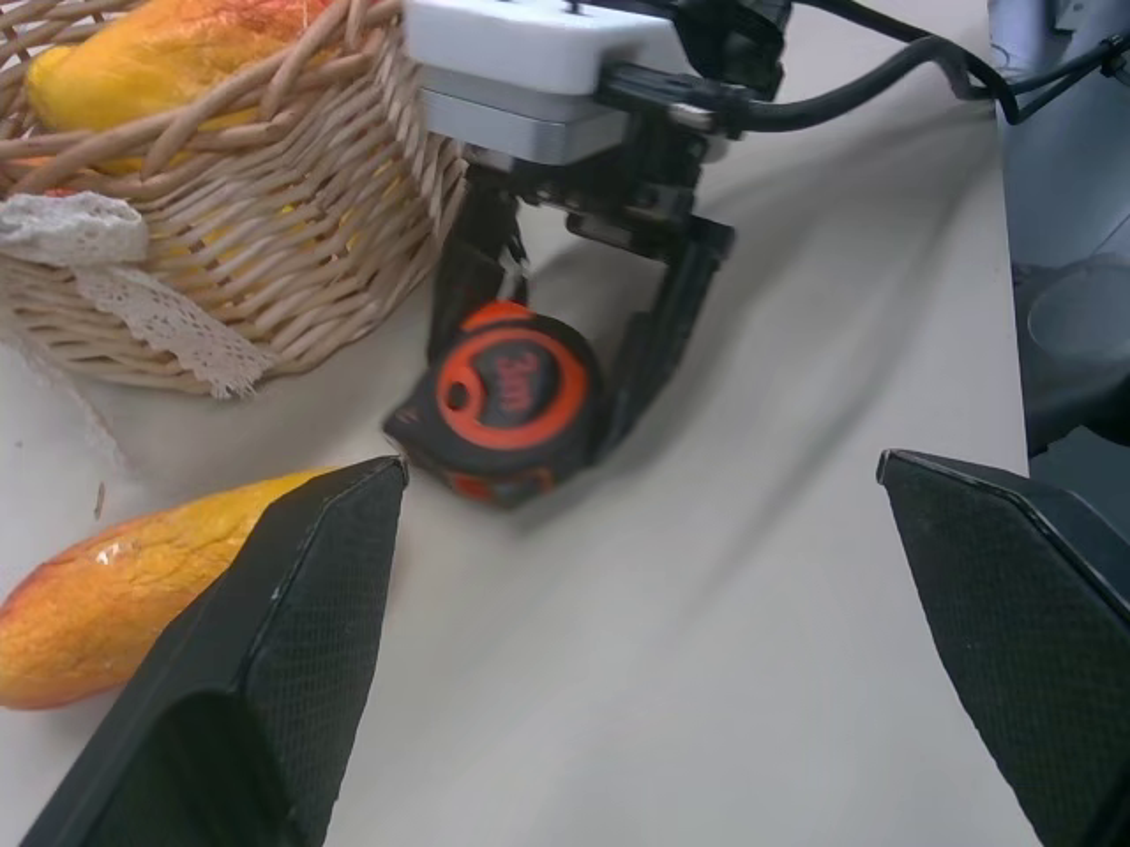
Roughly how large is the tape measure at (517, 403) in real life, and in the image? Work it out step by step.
Real size: about 6.2 cm
Edge pixels: (453, 485), (575, 330)
Apparent size = sqrt((575 - 453)^2 + (485 - 330)^2) = 197 px
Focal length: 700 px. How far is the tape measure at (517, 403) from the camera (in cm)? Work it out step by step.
Depth = focal length * real size / apparent size = 700 * 6.2 / 197 = 22.0 cm
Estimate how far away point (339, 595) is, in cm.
7.5
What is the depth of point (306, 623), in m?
0.066
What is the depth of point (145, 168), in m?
0.176
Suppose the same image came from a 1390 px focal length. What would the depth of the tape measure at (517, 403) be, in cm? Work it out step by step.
Depth = focal length * real size / apparent size = 1390 * 6.2 / 197 = 43.7 cm
